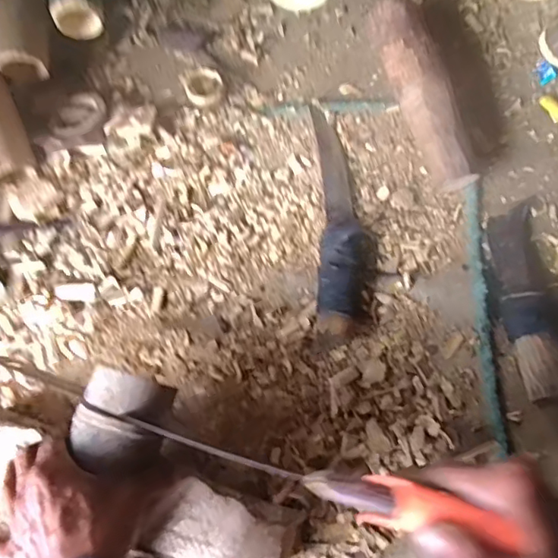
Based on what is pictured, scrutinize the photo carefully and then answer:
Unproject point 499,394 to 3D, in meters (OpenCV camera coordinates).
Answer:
(0.233, 0.122, 0.556)

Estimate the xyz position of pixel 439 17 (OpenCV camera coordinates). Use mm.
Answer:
(213, -347, 689)

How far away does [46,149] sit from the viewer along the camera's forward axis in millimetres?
646

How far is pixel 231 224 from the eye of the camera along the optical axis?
2.083 feet

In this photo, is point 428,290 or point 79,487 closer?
point 79,487

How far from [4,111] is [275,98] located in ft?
1.034

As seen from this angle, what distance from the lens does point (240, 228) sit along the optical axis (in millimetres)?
633

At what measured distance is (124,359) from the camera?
600 millimetres

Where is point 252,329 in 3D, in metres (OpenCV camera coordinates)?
(-0.028, 0.054, 0.599)

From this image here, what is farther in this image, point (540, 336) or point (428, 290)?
point (428, 290)

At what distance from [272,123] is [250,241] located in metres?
0.159

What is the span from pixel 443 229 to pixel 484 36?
28.0cm

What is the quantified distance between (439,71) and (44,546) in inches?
23.07

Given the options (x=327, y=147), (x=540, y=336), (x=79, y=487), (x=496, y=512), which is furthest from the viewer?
(x=327, y=147)

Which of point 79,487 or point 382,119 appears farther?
point 382,119

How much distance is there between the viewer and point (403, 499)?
14.03 inches

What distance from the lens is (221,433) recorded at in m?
0.573

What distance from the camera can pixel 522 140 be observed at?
0.631 metres

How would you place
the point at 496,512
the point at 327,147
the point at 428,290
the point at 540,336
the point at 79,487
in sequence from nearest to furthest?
the point at 496,512 → the point at 79,487 → the point at 540,336 → the point at 428,290 → the point at 327,147

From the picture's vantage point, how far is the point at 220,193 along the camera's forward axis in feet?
2.124

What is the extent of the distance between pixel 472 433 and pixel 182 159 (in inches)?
17.88

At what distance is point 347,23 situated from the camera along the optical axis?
2.317 ft

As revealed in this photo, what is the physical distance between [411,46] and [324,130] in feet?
0.458
